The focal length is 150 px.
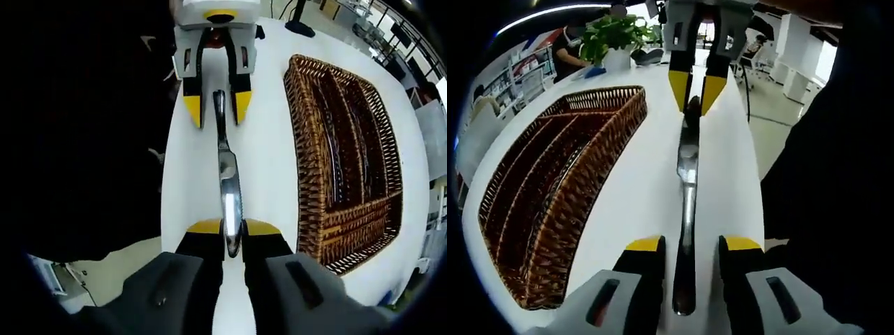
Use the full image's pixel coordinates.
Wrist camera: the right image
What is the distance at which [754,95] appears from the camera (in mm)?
2144

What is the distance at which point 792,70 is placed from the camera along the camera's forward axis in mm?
1864

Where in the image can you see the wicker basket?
(550, 175)

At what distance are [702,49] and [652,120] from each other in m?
1.559

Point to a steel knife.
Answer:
(688,168)

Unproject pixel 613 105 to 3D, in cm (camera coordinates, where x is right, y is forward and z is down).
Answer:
(-12.0, 28.2, -12.8)

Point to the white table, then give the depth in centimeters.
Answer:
(636, 204), 15.4 centimeters

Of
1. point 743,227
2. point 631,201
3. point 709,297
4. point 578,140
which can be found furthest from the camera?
point 578,140

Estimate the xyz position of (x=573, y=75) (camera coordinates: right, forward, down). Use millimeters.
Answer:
(-738, 800, -678)

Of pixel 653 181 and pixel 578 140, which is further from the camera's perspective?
pixel 578 140

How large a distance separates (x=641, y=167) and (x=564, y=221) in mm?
111

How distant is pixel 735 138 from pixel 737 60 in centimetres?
13.3

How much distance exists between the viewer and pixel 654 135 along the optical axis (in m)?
0.227

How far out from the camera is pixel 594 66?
58.0 cm

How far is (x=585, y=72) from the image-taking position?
0.624 m

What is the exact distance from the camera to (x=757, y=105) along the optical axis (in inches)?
73.21

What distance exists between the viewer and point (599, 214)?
0.477 feet

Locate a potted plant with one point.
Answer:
[611, 37]

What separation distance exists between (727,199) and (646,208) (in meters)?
0.085

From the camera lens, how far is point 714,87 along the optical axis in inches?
5.02

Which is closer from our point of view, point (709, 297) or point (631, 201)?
point (709, 297)

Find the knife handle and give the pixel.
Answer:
(684, 284)
